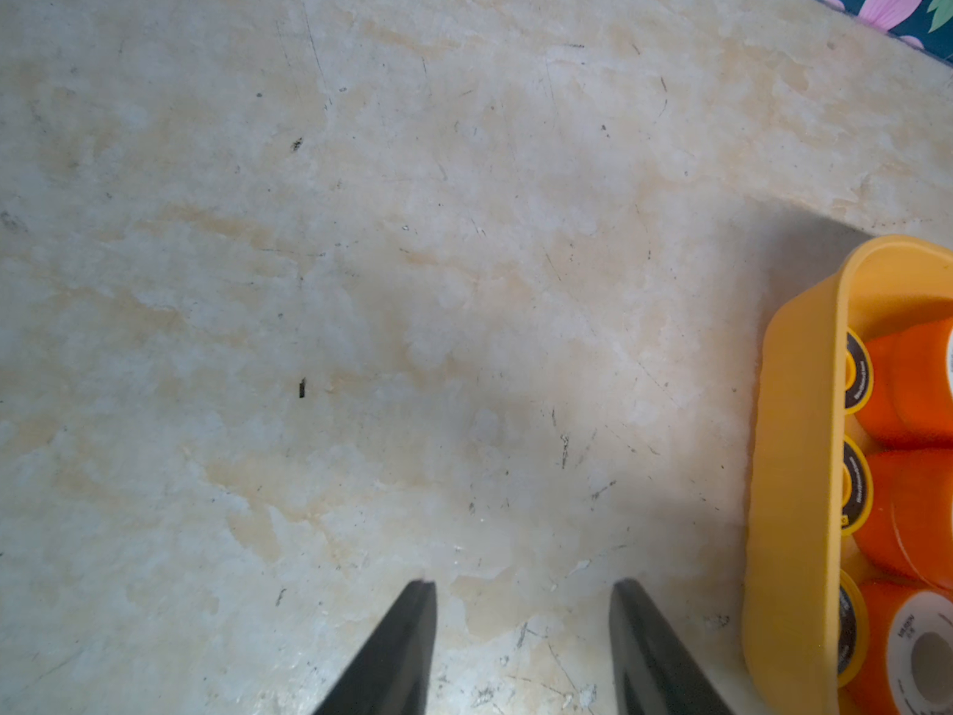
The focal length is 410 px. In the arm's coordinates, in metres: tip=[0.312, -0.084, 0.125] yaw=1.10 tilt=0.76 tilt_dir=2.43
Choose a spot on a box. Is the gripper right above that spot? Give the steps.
Box: at (787, 475)
Going straight down, the gripper lands at: (481, 538)
Error right in the image ≈ 0.146 m
Error up in the image ≈ 0.027 m
Image right, in the arm's axes = (cos(yaw), sin(yaw)) = (cos(1.10), sin(1.10)) = (0.454, 0.891)
Image up, in the arm's axes = (-sin(yaw), cos(yaw)) = (-0.891, 0.454)
Move = error right × image right + error up × image up = 0.146 × (0.454, 0.891) + 0.027 × (-0.891, 0.454) = (0.042, 0.142) m
New position = tip + move = (0.312, -0.084) + (0.042, 0.142) = (0.354, 0.058) m
Length of the move = √(0.042² + 0.142²) = 0.148 m
Lined up (within 0.02 m)? 0.148 ≥ 0.02, so no
